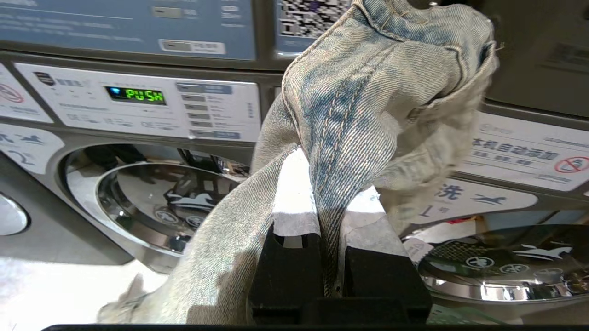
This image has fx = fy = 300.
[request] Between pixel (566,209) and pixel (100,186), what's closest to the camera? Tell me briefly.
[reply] Pretty sure it's pixel (566,209).
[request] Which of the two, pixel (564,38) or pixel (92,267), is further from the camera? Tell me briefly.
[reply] My answer is pixel (92,267).
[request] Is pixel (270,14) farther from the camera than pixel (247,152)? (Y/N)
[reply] N
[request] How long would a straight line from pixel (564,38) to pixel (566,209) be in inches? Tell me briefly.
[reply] Just about 11.8 inches.
